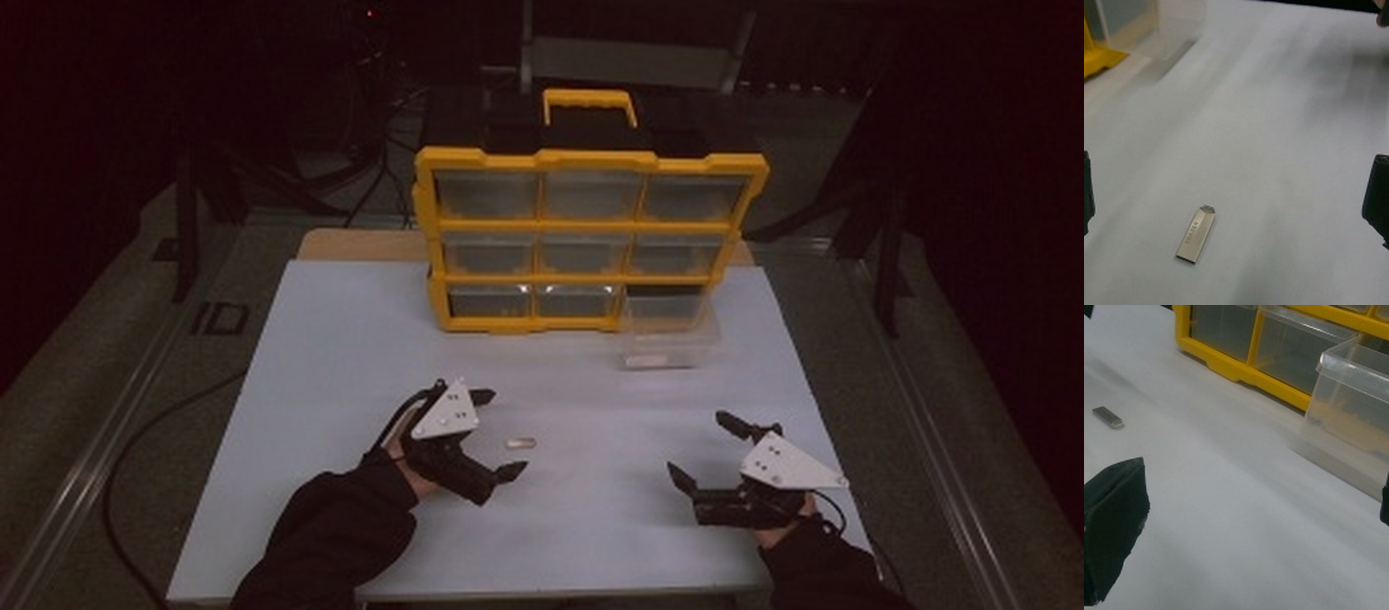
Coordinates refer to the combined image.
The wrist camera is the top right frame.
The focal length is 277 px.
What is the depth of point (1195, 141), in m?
0.232
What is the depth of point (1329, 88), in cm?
28.1
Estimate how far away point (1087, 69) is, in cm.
28.8
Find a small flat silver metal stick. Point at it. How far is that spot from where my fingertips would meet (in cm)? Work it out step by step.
Where the fingertips would meet: at (1225, 171), depth ≈ 11.4 cm
Small flat silver metal stick: at (1197, 233), depth ≈ 17.2 cm
Ahead = object depth - fingertip depth = 17.2 - 11.4 = 5.8 cm
Right of the fingertips ≈ -1.2 cm
Down from the fingertips ≈ 4.3 cm
Straight-line distance = √(ahead² + right² + down²) = √(5.8² + (-1.2)² + 4.3²) = 7.3 cm
